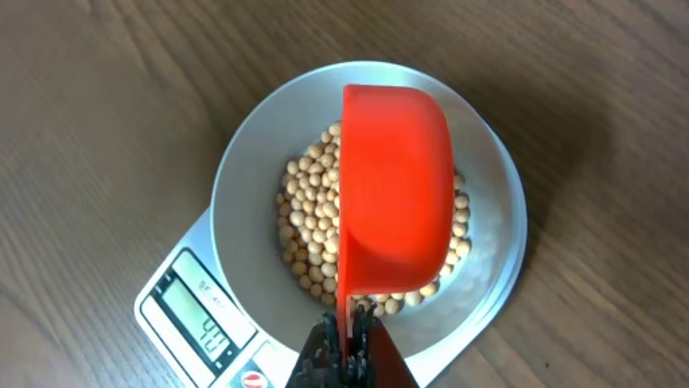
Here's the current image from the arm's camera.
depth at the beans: 20.7 centimeters
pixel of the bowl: (246,182)
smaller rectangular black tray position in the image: not in view
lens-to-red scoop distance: 9.2 centimeters
